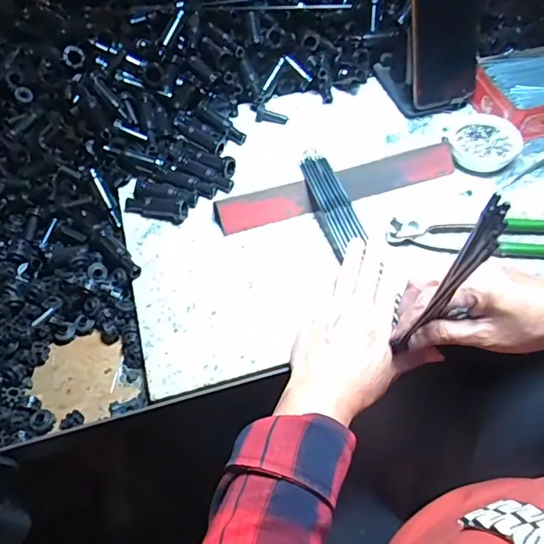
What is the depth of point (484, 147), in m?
0.542
